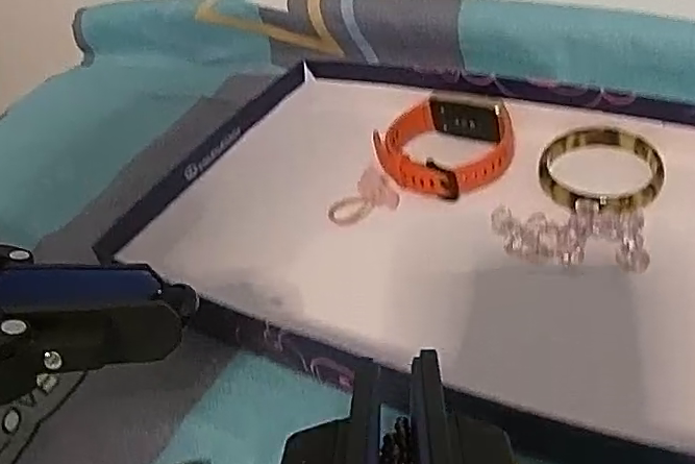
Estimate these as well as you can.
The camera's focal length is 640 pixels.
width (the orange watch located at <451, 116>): 6.9 cm
